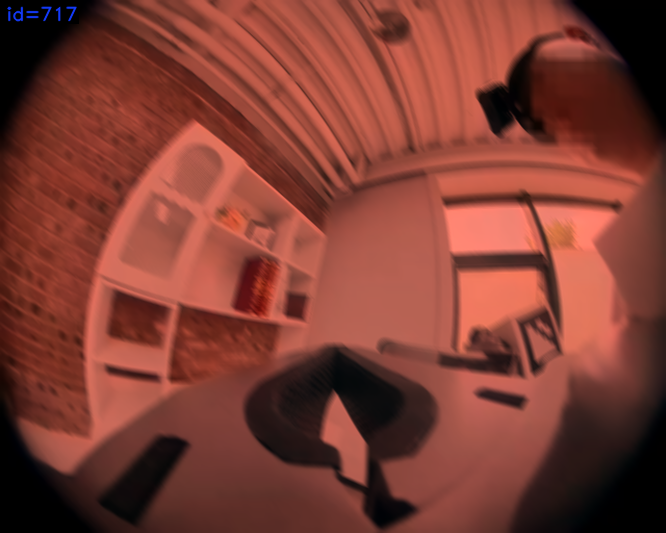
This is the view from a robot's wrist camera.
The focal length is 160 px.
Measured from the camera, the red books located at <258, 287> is 685mm away.
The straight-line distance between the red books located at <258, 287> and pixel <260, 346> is 569mm.
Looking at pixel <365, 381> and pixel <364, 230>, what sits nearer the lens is pixel <365, 381>.
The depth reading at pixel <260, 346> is 979mm.
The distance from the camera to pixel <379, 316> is 1041mm.
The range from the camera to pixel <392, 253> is 1158mm.
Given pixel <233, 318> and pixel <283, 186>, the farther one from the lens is pixel <283, 186>.
